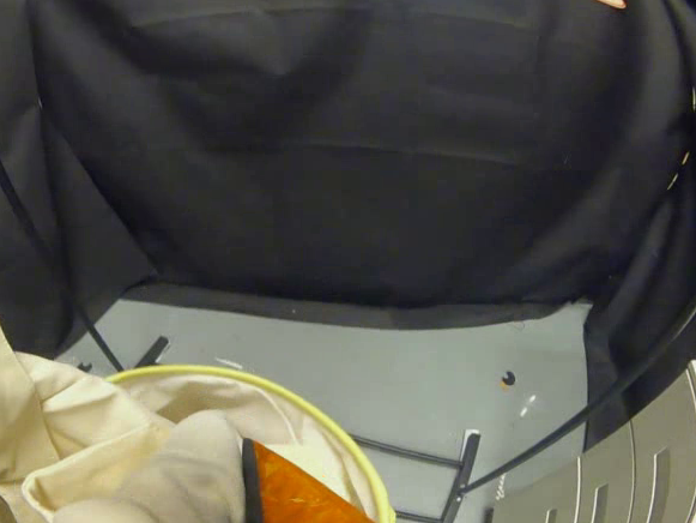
Taking depth into account, the spot at pixel [399, 94] and the spot at pixel [84, 36] are 71.4 cm apart.
Looking through the camera, the spot at pixel [346, 61] is about 67.9 cm away.
Looking through the camera, the spot at pixel [95, 304] is about 97.5 cm away.
As for the spot at pixel [399, 94] and the spot at pixel [536, 178], the farther away is the spot at pixel [536, 178].
